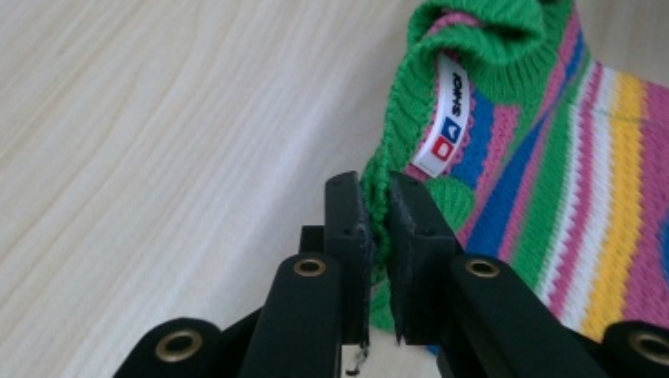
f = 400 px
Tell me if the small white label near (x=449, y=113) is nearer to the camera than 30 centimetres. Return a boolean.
true
